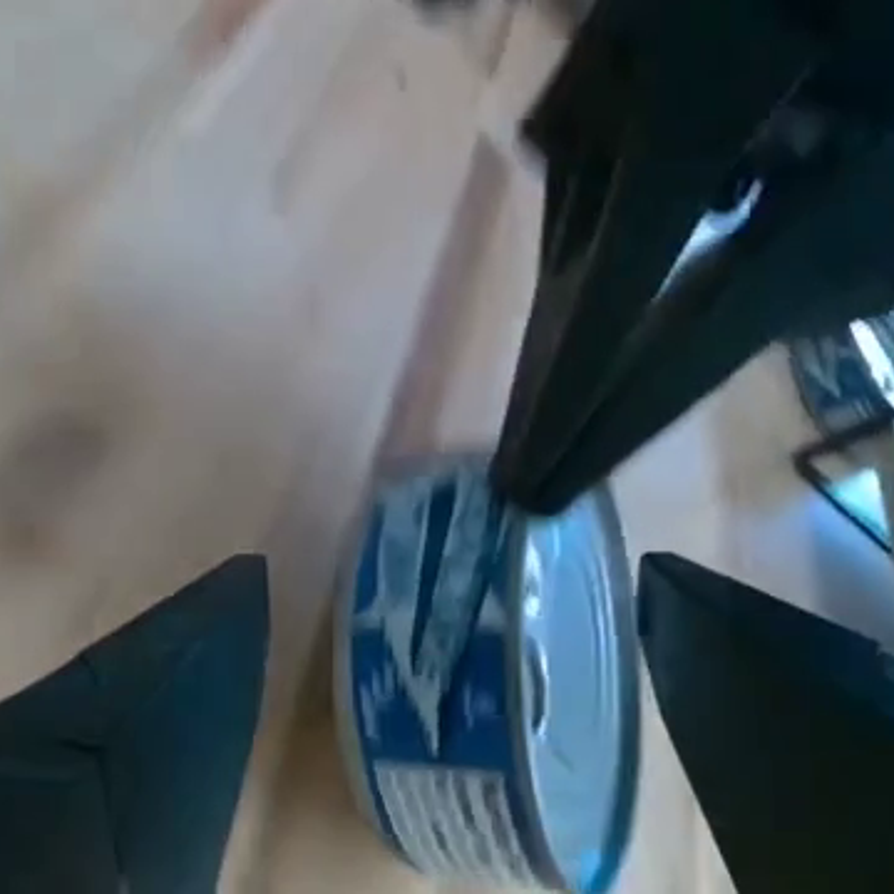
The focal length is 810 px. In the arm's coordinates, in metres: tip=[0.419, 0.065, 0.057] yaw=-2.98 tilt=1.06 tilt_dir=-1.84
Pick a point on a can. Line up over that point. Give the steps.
Can: pixel (485, 619)
Going straight down, the gripper lands at: (229, 694)
Offset right in the image: about 0.012 m
Offset up in the image: about 0.001 m
Image right, in the arm's axes = (cos(yaw), sin(yaw)) = (cos(-2.98), sin(-2.98)) = (-0.987, -0.161)
Image up, in the arm's axes = (-sin(yaw), cos(yaw)) = (0.161, -0.987)
Move = offset right * image right + offset up * image up = 0.012 * (-0.987, -0.161) + 0.001 * (0.161, -0.987) = (-0.012, -0.003) m
New position = tip + move = (0.419, 0.065) + (-0.012, -0.003) = (0.407, 0.062) m
Distance to move = sqrt((-0.012)^2 + (-0.003)^2) = 0.012 m
Lined up before moving (within 0.02 m)? 0.012 < 0.02, so yes
